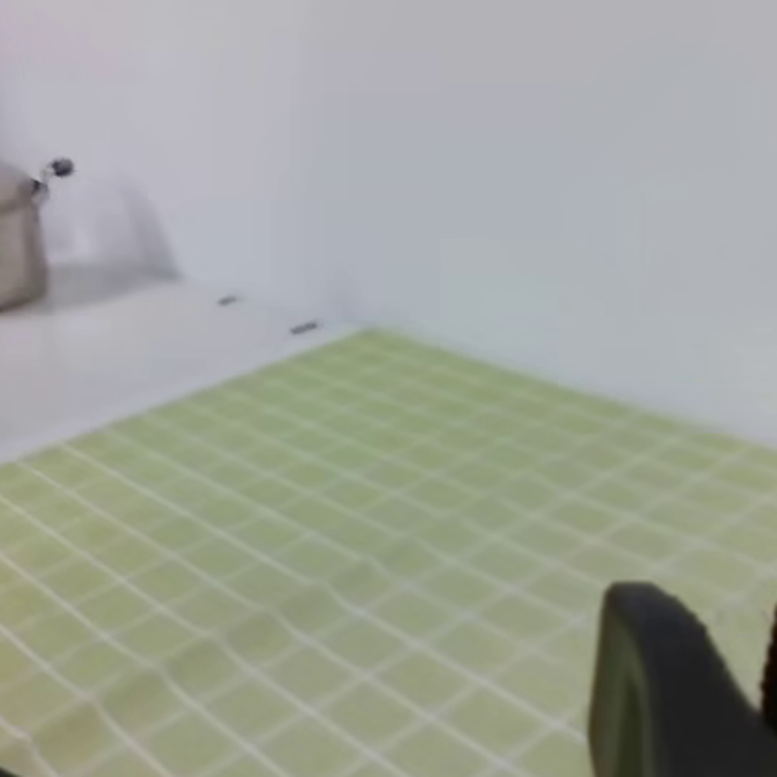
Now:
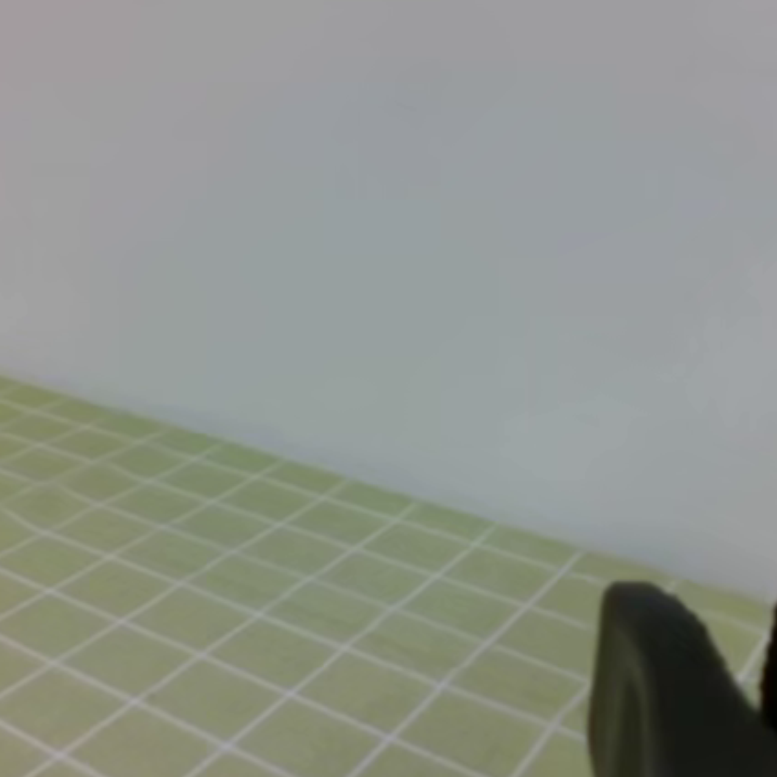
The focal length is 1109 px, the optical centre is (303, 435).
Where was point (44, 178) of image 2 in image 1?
[545, 205]
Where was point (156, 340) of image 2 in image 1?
[636, 340]
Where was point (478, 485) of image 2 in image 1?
out of view
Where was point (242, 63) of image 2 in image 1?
[751, 121]
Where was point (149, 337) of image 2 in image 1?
[628, 337]
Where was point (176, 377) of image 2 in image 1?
[651, 371]
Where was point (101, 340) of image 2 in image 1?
[582, 338]
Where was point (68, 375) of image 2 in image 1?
[546, 364]
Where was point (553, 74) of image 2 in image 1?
out of view
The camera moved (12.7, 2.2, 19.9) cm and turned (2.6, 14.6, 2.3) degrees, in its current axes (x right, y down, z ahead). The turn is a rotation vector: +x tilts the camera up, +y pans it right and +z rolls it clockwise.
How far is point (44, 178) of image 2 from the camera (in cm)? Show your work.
Same point in image 1: (545, 205)
Lens distortion: small
With the camera's turn undone = (545, 205) rotated by (-2.6, -14.6, -2.3) degrees = (250, 258)
Shift in x = 250 - 44 = 206 px
Pixels from centre = 250 - 303 = -53 px
Depth = (focal length × move right - pixels from centre × move ahead) / shift = (1109 × 12.7 - (-53) × 19.9) / 206 = (14084.3 - (-1054.7)) / 206 = 15139 / 206 = 73.5 cm
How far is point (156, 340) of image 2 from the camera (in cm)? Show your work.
Same point in image 1: (636, 340)
Lens distortion: small
With the camera's turn undone = (636, 340) rotated by (-2.6, -14.6, -2.3) degrees = (341, 386)
Shift in x = 341 - 156 = 185 px
Pixels from centre = 341 - 303 = 38 px
Depth = (focal length × move right - pixels from centre × move ahead) / shift = (1109 × 12.7 - 38 × 19.9) / 185 = (14084.3 - 756.2) / 185 = 13328.1 / 185 = 72.0 cm
